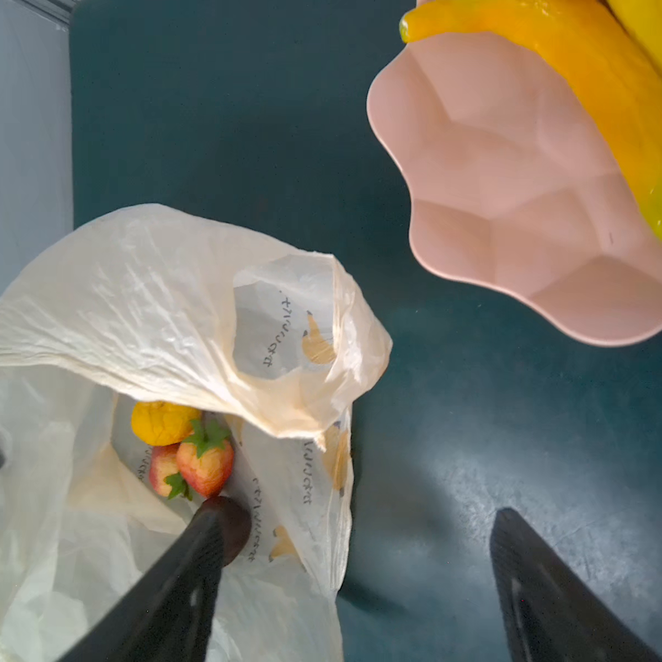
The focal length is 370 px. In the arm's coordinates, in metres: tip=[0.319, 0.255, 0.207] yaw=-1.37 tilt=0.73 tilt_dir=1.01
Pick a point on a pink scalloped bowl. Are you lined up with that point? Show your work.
Pink scalloped bowl: pixel (525, 229)
Going straight down, the gripper lands at: (497, 402)
Offset right in the picture ≈ 0.023 m
Offset up in the picture ≈ 0.100 m
Picture right, in the arm's axes = (cos(yaw), sin(yaw)) = (cos(-1.37), sin(-1.37)) = (0.199, -0.980)
Picture up, in the arm's axes = (-sin(yaw), cos(yaw)) = (0.980, 0.199)
Move = offset right × picture right + offset up × picture up = 0.023 × (0.199, -0.980) + 0.100 × (0.980, 0.199) = (0.103, -0.003) m
New position = tip + move = (0.319, 0.255) + (0.103, -0.003) = (0.422, 0.252) m
Length of the move = √(0.103² + (-0.003)²) = 0.103 m
Lined up (within 0.02 m)? 0.103 ≥ 0.02, so no
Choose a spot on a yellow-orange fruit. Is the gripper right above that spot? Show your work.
Yellow-orange fruit: pixel (164, 421)
Going straight down, the gripper lands at: (497, 402)
Offset right in the picture ≈ -0.312 m
Offset up in the picture ≈ -0.042 m
Picture right, in the arm's axes = (cos(yaw), sin(yaw)) = (cos(-1.37), sin(-1.37)) = (0.199, -0.980)
Picture up, in the arm's axes = (-sin(yaw), cos(yaw)) = (0.980, 0.199)
Move = offset right × picture right + offset up × picture up = -0.312 × (0.199, -0.980) + (-0.042) × (0.980, 0.199) = (-0.103, 0.297) m
New position = tip + move = (0.319, 0.255) + (-0.103, 0.297) = (0.216, 0.552) m
Length of the move = √((-0.103)² + 0.297²) = 0.314 m
Lined up (within 0.02 m)? 0.314 ≥ 0.02, so no
